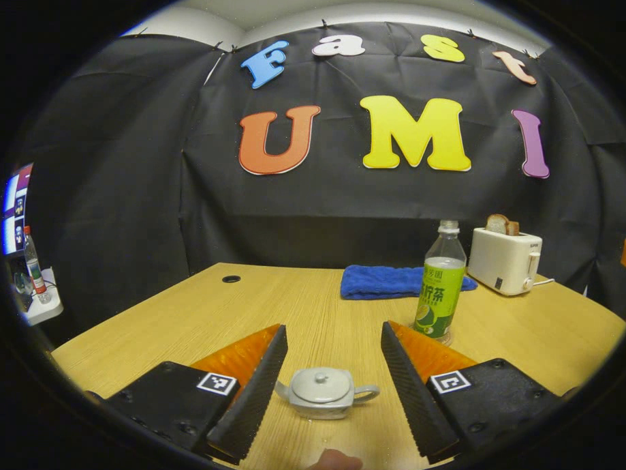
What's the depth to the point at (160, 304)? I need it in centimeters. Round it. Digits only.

37

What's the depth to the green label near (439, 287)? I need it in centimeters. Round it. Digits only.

23

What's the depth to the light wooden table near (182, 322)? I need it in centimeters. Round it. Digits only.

32

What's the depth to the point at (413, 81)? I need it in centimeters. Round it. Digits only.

51

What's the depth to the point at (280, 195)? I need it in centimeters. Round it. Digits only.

66

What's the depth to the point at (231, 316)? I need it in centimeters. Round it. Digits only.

37

